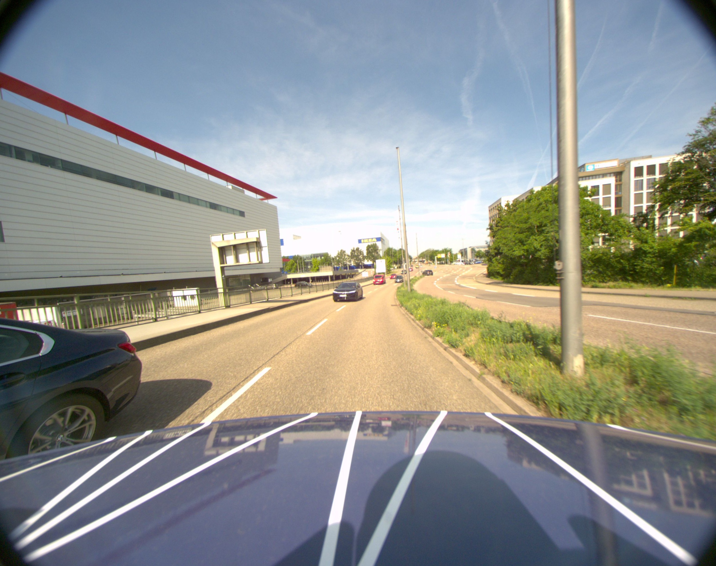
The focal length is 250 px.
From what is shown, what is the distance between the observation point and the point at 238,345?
6915mm

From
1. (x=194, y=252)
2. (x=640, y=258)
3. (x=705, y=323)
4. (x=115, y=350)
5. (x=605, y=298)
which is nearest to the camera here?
(x=115, y=350)

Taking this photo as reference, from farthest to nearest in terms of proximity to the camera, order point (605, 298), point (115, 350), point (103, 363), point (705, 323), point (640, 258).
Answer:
point (640, 258)
point (605, 298)
point (705, 323)
point (115, 350)
point (103, 363)

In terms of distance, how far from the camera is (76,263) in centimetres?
3531

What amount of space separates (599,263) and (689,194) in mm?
20748

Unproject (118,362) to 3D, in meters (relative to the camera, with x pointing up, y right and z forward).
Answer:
(-0.80, -2.50, 2.62)

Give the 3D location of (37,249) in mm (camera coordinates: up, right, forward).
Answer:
(4530, -40702, 31817)

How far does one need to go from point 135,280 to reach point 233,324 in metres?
40.3

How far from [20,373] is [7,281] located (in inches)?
1642

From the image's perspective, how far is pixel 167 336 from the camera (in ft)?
23.7

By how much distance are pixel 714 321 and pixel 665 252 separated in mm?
13858

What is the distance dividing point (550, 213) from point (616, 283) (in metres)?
11.3

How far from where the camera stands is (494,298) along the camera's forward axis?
57.5 ft

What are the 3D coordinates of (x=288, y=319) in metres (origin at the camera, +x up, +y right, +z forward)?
(-1.54, -3.25, 11.48)

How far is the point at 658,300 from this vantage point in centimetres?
1229

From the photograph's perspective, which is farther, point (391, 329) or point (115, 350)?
point (391, 329)

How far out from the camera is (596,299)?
1389 centimetres

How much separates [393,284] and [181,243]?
43.7 meters

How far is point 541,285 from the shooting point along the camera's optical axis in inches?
1055

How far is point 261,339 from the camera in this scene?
7.57 meters

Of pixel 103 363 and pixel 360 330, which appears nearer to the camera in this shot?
pixel 103 363

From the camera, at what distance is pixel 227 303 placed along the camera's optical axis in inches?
586

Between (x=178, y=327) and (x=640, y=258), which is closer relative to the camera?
(x=178, y=327)
